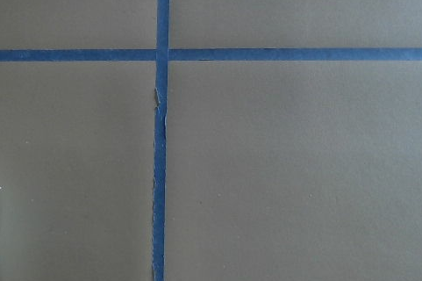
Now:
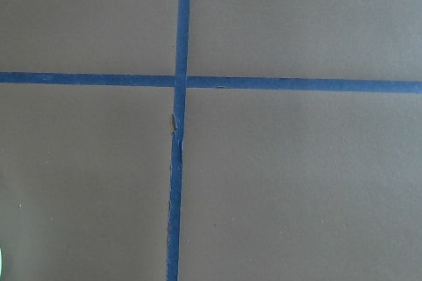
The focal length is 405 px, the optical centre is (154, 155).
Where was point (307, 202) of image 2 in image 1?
[295, 176]
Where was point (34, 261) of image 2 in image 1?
[16, 244]
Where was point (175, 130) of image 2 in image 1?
[157, 105]
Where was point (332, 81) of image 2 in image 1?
[319, 50]
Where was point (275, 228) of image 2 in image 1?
[262, 204]
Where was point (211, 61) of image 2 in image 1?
[194, 32]
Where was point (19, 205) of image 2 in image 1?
out of view
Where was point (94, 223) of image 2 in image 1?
[76, 204]
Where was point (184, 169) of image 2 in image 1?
[168, 146]
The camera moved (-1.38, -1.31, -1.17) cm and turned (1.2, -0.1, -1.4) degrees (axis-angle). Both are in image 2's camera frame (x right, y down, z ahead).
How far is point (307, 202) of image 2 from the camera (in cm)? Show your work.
Match in image 1: (295, 176)
Lens distortion: small
With the camera's turn undone = (295, 176) rotated by (-1.2, 0.1, 1.4) degrees = (295, 188)
Disparity in y = 188 - 202 = -14 px
Pixels from centre = 188 - 155 = 33 px
Depth = (focal length · move down - pixels from centre · move ahead) / disparity = (405 · (-1.31) - 33 · (-1.17)) / (-14) = (-530.55 - (-38.61)) / (-14) = -491.94 / (-14) = 35.1 cm
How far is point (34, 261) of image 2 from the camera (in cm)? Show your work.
Match in image 1: (16, 244)
Lens distortion: small
With the camera's turn undone = (16, 244) rotated by (-1.2, 0.1, 1.4) degrees = (14, 249)
Disparity in x = 14 - 34 = -20 px
Pixels from centre = 14 - 154 = -140 px
Depth = (focal length · move right - pixels from centre · move ahead) / disparity = (405 · (-1.38) - (-140) · (-1.17)) / (-20) = (-558.9 - 163.8) / (-20) = -722.7 / (-20) = 36.1 cm
